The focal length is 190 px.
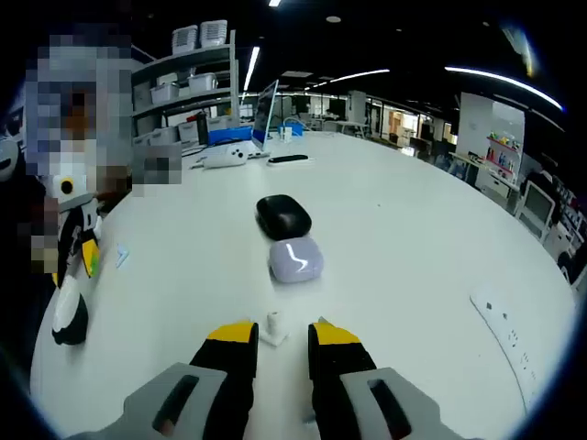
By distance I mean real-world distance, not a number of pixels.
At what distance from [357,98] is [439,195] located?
590.8cm

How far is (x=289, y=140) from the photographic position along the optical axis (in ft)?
2.946

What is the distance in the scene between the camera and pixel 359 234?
0.235 m

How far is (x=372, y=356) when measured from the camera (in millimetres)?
110

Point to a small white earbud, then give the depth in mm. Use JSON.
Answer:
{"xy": [271, 323], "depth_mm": 125}

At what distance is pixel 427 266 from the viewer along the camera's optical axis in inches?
7.09

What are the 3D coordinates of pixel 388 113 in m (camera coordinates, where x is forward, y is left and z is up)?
(4.411, -3.081, 3.590)

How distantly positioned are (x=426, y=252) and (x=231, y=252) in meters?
0.242

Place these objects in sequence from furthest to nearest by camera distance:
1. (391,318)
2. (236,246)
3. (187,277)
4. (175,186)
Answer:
(175,186) > (236,246) > (187,277) > (391,318)

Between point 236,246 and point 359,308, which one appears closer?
point 359,308

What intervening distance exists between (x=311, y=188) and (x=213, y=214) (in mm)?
186

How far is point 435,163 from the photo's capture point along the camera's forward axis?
3.218 m

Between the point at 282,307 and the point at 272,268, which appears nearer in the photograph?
the point at 282,307

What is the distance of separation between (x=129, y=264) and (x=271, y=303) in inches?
7.72

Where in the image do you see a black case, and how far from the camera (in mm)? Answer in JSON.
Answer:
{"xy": [282, 217], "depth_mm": 223}

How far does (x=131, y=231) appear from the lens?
254mm

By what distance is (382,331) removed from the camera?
0.414 feet

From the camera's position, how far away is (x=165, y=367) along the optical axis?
9.9cm

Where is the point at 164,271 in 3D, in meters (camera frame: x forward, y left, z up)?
(0.184, 0.136, -0.044)

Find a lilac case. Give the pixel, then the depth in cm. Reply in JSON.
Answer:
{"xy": [294, 259], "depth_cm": 17.0}
